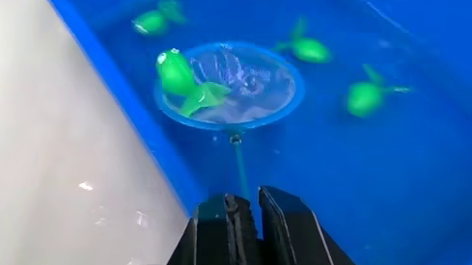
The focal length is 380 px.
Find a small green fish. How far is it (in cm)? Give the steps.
Location: (152, 22)
Endpoints: (135, 30), (180, 7)
Apparent size = sqrt((180 - 135)**2 + (30 - 7)**2) = 51 px
Real size ~ 3.7 cm
Depth = focal length * real size / apparent size = 380 * 3.7 / 51 = 27.6 cm
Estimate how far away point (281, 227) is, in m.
0.07
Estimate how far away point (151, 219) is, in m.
0.23
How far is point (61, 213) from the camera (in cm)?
24.8
